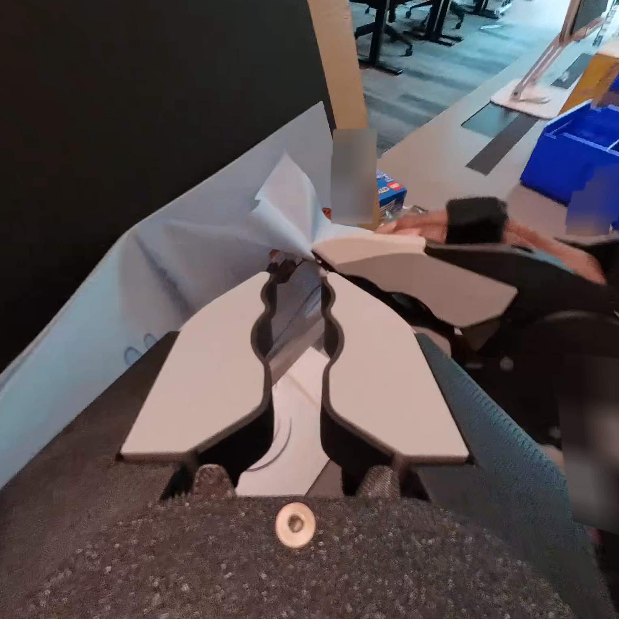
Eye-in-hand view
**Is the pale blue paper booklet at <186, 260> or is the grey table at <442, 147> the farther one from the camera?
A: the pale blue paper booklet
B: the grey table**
B

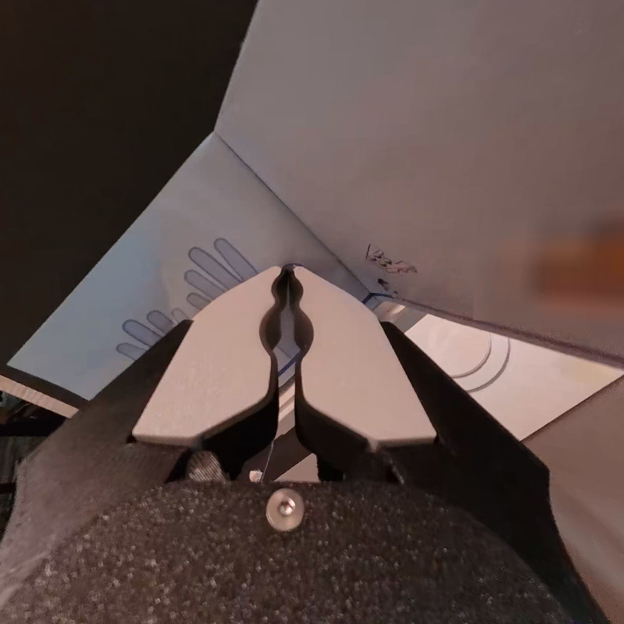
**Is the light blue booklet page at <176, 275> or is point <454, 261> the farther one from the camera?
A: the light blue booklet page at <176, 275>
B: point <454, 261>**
A

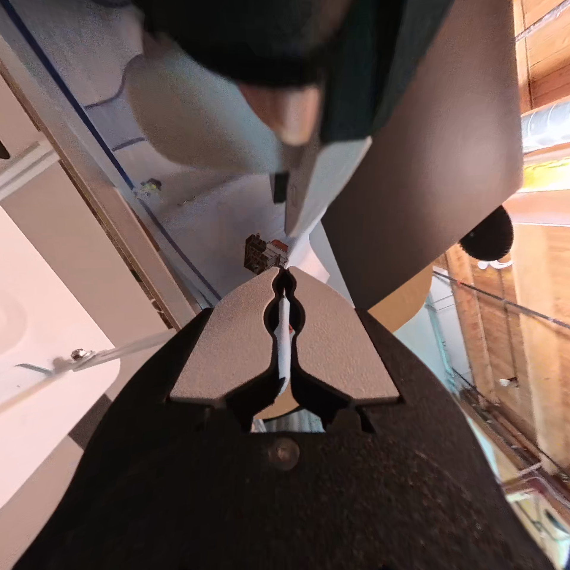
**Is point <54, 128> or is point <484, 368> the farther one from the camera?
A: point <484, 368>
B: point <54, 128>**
A

